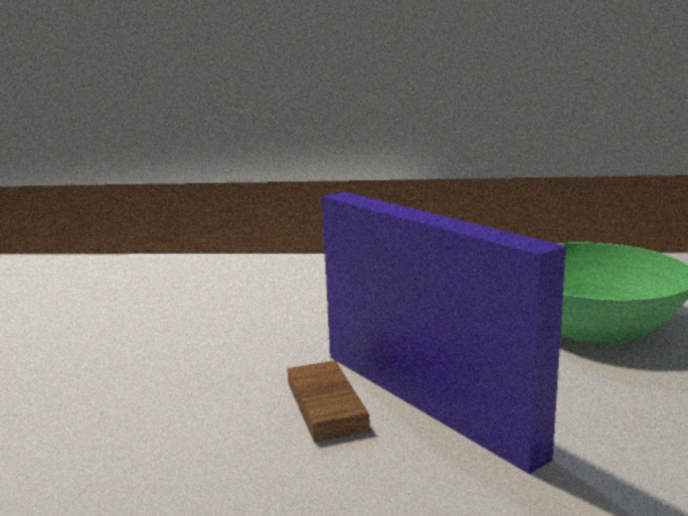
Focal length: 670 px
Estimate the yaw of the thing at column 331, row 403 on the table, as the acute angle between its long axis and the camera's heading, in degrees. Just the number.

15

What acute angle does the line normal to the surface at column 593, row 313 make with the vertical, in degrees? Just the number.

64

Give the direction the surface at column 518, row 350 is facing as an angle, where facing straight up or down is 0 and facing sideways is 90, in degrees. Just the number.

90

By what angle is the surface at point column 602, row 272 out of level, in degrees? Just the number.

56

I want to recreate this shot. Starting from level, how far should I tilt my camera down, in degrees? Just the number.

17

